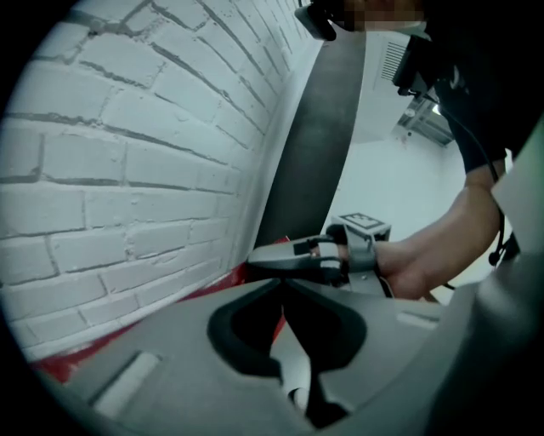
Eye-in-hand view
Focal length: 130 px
**Is the surface at (303, 202) at less than 83 centimeters from the camera?**
Yes

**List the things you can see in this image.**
A white brick wall, a dark panel, black gripper jaws, a red strip, a person's arm and a device at the hand.

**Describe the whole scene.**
The view is a tilted, wide-angle one with dark rounded corners, taken indoors from a gripper whose black jaws are at the bottom. A white-painted brick wall fills the left side, with a red strip along its edge and a dark panel beside it. On the right, a person in dark clothing reaches in with an arm that has a device strapped near the hand.

**How far into the scene is the surface at (221, 249), counting from the camera?**
Approx. 36 centimeters

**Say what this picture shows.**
A wrist or gripper camera looks past dark gripper jaws at a white brick wall, a dark upright panel and a person's arm with a device strapped near the hand.

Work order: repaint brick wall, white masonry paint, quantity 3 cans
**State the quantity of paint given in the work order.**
3 cans

**The surface at (171, 272) closer than the dark upright panel located at (314, 128)?**
Yes

